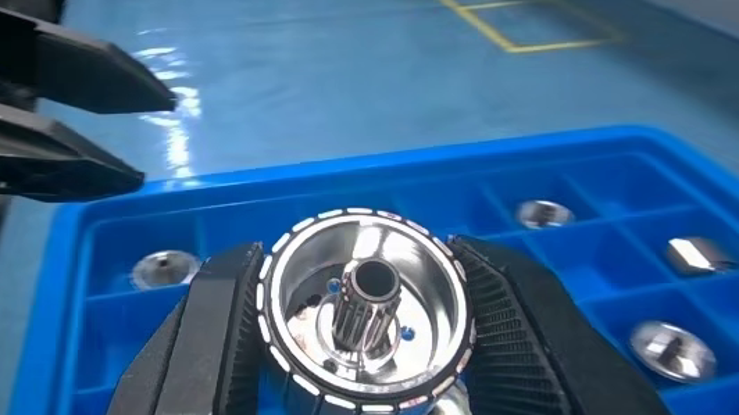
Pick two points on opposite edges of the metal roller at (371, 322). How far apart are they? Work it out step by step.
Physical span ≈ 3.2 cm
Endpoints: (264, 344), (468, 304)
Apparent span = √((468 − 264)² + (344 − 304)²) = 208 px
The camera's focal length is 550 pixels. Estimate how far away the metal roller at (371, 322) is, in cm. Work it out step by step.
Distance from the camera = focal length × physical span / apparent span = 550 × 3.2 / 208 = 8.5 cm
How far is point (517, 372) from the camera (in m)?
0.072
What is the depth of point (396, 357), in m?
0.083
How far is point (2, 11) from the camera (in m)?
0.189
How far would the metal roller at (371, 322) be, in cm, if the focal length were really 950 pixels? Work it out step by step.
Distance from the camera = focal length × physical span / apparent span = 950 × 3.2 / 208 = 14.6 cm
